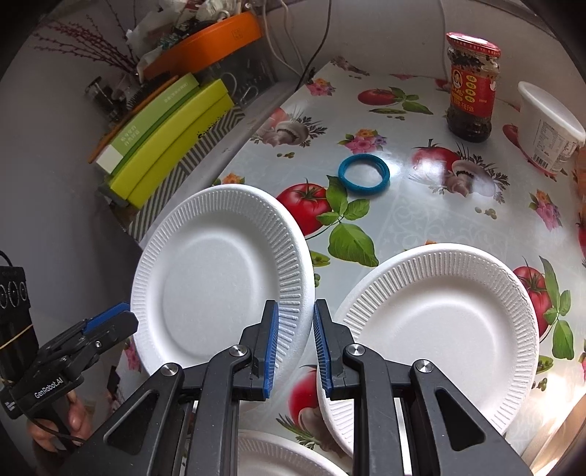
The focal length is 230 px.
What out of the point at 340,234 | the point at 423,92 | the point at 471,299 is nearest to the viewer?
the point at 471,299

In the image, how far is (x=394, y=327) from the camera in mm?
144

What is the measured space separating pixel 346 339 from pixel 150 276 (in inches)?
6.83

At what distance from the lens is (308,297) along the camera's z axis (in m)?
0.119

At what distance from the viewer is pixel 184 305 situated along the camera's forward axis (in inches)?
6.16

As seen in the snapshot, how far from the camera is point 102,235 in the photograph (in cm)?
73.3

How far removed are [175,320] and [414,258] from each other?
18.8 cm

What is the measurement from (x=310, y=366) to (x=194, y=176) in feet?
1.145

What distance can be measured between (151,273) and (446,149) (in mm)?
340

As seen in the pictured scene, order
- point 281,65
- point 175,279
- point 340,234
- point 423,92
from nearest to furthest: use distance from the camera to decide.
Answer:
point 175,279 → point 340,234 → point 423,92 → point 281,65

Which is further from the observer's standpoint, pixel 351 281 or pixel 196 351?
pixel 351 281

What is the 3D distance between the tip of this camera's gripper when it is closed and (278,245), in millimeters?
42

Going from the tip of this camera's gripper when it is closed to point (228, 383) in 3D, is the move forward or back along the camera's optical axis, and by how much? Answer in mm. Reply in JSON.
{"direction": "back", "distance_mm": 68}

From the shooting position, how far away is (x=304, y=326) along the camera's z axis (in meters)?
0.117

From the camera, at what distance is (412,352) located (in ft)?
0.432

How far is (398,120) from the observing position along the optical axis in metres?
0.247

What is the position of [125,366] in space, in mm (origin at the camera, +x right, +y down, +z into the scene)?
(-239, 168, 224)

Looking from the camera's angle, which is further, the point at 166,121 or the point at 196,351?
the point at 166,121

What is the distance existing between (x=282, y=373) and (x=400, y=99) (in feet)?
1.273

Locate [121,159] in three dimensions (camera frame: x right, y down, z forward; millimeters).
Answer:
(-289, -152, 278)

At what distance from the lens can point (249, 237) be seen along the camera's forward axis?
15.5 cm

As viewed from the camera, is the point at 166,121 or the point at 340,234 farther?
the point at 166,121

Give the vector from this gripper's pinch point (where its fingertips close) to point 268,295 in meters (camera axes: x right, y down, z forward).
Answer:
(-0.016, -0.008, 0.008)

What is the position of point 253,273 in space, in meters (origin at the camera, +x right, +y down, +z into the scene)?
(-0.026, 0.016, 0.147)

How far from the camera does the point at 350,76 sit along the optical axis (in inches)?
13.23

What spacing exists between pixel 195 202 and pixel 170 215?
29 mm

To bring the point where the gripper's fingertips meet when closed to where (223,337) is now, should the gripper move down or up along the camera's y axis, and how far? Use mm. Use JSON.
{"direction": "down", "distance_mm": 23}
